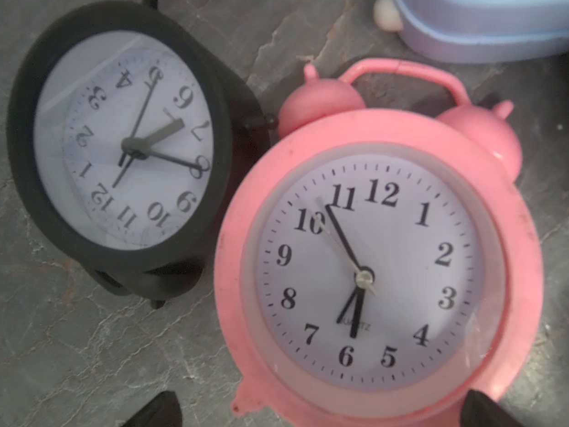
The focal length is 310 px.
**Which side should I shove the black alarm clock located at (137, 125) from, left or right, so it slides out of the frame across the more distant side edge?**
left

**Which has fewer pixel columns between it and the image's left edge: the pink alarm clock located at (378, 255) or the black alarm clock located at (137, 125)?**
the black alarm clock

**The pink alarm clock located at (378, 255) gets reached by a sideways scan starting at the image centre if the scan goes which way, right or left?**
right

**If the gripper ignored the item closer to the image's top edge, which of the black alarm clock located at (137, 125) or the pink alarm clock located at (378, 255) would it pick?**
the pink alarm clock

